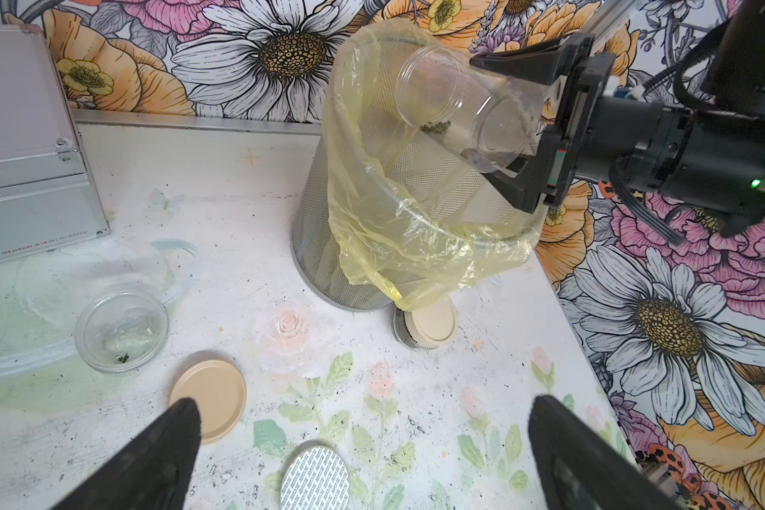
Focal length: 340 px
In standard image coordinates, where y grows downward, which of the tan disc lid near (213, 382) or the silver-white dotted lid near (314, 494) has the larger y value? Answer in JSON.
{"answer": "the silver-white dotted lid"}
With the picture turned half a revolution, where would the tan disc lid near (213, 382) lie relative to the gripper, left or right? Answer in JSON.
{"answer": "right"}
Would moving the gripper right in the camera's view bring it closer to the silver-white dotted lid near (314, 494)? Answer in JSON.
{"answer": "no"}
